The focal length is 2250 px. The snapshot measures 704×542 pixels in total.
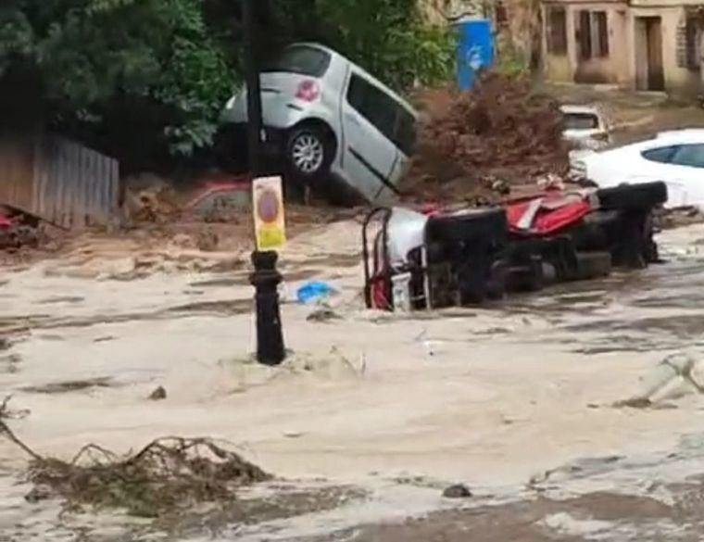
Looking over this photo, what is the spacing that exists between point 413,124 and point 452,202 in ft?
5.97

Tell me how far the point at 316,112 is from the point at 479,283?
10.5 metres

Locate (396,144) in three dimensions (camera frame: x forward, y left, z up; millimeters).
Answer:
(31312, -611, 1763)

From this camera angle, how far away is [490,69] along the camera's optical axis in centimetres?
3572

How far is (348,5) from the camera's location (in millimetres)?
33219

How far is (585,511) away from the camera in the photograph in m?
9.54

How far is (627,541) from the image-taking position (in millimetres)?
8945

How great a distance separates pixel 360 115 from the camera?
30422 millimetres

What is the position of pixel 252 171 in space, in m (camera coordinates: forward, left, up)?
(14.55, 0.64, 0.64)

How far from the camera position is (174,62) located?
102 ft

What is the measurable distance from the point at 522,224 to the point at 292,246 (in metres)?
6.47

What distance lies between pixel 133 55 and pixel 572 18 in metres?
38.4

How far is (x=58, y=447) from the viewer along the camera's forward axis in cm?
1209

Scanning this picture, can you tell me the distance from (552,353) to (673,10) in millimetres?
45209

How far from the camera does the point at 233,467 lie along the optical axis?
1070cm

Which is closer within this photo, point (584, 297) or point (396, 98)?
point (584, 297)

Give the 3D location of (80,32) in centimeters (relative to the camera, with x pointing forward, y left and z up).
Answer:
(2789, 336, 295)

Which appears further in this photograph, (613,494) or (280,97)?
(280,97)

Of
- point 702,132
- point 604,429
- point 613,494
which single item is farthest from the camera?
point 702,132

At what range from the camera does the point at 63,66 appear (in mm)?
28016

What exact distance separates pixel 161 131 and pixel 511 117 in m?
5.62

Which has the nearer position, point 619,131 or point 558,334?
point 558,334

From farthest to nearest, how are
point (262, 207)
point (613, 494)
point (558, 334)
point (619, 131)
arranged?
point (619, 131), point (558, 334), point (262, 207), point (613, 494)
